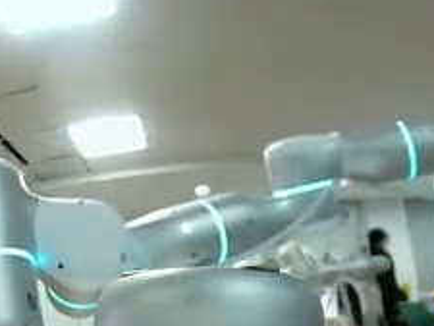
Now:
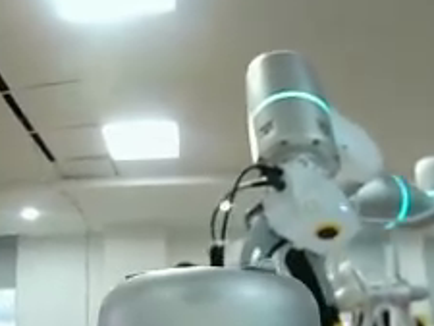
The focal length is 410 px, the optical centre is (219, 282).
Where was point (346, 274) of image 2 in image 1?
[290, 254]
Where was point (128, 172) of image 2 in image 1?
[99, 168]
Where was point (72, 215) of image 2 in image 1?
hidden
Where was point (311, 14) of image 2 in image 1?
[251, 0]
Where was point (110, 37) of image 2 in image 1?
[60, 45]
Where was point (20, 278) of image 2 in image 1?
hidden
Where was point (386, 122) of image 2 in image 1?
[347, 96]
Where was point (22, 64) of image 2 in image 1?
out of view
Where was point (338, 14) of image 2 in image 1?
out of view
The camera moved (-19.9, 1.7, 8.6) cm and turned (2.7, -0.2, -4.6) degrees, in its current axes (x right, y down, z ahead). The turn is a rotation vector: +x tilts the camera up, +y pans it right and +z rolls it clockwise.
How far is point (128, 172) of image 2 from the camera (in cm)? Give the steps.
Same point in image 1: (99, 168)
Lens distortion: too large to triangulate
Depth ≈ 385.4 cm
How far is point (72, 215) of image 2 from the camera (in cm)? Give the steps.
Same point in image 1: hidden, so can't triangulate
Depth ≈ 458.1 cm
